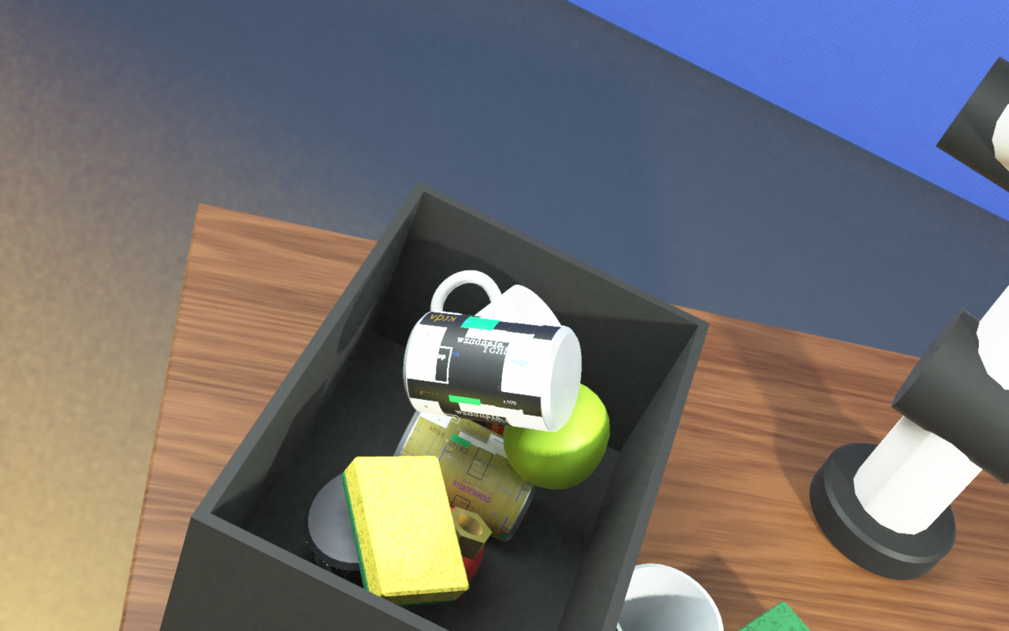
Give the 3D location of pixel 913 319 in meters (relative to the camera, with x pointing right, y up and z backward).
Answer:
(0.901, -0.008, -2.875)

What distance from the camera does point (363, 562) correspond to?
87.2 centimetres

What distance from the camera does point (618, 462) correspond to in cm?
112.2

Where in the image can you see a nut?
[470,532]

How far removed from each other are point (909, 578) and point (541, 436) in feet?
1.380

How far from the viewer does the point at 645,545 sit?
1.089m

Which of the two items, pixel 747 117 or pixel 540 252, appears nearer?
pixel 540 252

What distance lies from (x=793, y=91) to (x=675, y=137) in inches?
16.63

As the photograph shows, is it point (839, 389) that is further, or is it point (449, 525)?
point (839, 389)

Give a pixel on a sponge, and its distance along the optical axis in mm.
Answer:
(404, 530), 875 mm

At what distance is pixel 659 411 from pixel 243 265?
15.68 inches

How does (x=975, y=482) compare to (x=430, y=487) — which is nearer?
(x=430, y=487)

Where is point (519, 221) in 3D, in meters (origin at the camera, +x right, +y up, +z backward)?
(0.031, 0.192, -2.662)

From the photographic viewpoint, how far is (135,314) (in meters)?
2.161

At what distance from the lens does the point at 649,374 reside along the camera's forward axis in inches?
42.69

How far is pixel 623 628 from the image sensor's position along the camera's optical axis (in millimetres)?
972

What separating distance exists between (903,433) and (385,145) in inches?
68.67

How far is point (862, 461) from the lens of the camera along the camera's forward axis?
119.6 centimetres

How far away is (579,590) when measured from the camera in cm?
98.1
